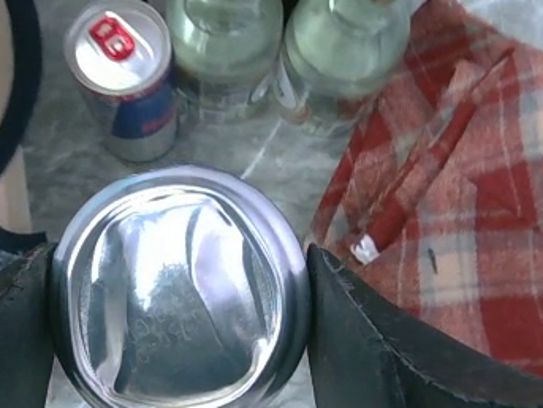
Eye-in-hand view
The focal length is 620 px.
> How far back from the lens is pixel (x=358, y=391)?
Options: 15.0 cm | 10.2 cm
10.2 cm
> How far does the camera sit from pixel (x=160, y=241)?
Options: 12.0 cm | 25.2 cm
12.0 cm
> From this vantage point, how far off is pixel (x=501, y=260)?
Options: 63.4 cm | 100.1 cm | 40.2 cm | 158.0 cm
40.2 cm
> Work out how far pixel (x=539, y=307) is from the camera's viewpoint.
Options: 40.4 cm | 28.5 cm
40.4 cm
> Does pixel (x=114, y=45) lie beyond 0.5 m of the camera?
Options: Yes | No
No
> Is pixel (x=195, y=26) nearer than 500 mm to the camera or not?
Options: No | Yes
Yes
